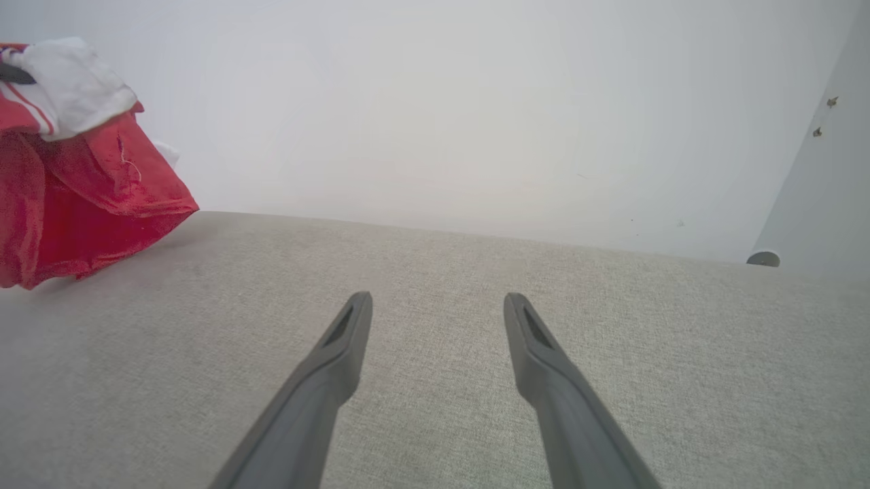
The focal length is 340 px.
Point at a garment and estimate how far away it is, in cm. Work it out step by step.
Pixel: (82, 197)
Endpoints: (99, 57), (99, 269)
Apparent size = 269 - 57 = 212 px
True size ≈ 21.7 cm
Depth = focal length · true size / apparent size = 340 · 21.7 / 212 = 34.8 cm
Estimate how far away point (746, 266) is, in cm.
29.8
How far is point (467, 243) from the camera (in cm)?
35.9
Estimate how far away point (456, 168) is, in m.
0.535
